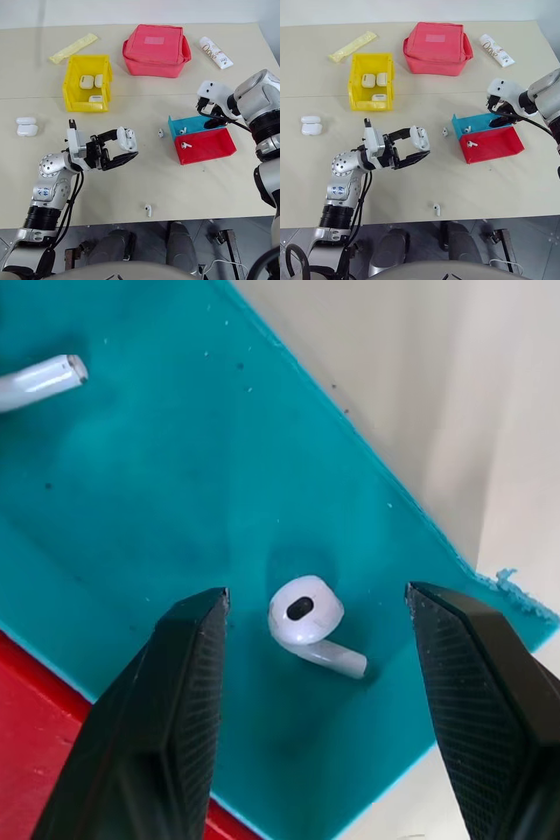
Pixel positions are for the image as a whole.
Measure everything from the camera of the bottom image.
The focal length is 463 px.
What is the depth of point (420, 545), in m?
0.13
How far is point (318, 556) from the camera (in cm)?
12.7
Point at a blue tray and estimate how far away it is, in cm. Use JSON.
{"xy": [157, 489], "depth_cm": 11.8}
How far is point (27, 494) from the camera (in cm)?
11.1
